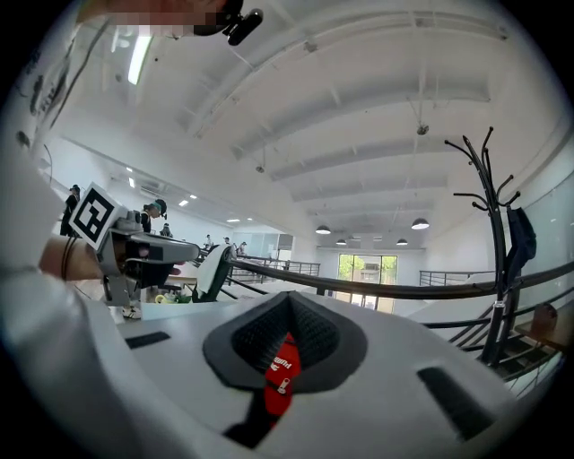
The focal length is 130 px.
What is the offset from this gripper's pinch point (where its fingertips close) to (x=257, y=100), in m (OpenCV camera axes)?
(-0.555, -2.316, 1.801)

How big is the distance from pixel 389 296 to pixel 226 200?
3.815 m

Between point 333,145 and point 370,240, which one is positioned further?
point 370,240

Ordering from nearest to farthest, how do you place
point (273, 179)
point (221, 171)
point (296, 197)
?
point (221, 171), point (273, 179), point (296, 197)

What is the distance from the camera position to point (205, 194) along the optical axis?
118.18 inches

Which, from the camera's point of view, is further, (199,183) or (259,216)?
(259,216)

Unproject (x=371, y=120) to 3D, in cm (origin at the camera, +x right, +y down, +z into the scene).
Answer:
(161.1, -204.1, 199.2)

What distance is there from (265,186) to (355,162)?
2891 mm

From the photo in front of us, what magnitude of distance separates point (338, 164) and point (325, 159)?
40.2 centimetres

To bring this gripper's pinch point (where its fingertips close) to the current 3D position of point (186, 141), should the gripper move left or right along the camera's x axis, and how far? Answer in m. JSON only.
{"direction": "left", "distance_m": 2.319}

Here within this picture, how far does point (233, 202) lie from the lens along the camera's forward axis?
3675 millimetres

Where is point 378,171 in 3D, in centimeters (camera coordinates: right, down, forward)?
(255.9, -152.9, 328.6)

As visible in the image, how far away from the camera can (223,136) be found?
279.5 cm

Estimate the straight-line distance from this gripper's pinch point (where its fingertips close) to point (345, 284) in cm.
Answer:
85.7

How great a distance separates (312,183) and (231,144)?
2.815 m

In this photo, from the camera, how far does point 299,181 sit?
15.045 feet

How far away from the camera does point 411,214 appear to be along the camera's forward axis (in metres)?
4.394

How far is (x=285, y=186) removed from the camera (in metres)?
5.073

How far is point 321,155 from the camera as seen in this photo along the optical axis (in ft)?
10.789

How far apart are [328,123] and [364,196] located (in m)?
3.098

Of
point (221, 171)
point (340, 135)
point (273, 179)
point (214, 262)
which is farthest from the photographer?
point (273, 179)

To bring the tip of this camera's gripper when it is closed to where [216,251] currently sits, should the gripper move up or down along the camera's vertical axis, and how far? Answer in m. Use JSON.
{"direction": "down", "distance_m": 0.198}

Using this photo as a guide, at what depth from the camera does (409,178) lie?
3.074 metres

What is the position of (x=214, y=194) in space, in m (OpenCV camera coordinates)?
(-1.908, -0.809, 3.191)

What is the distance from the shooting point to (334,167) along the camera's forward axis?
11.249 ft

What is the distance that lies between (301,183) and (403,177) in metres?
3.249

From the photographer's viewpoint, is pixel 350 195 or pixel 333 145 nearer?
pixel 333 145
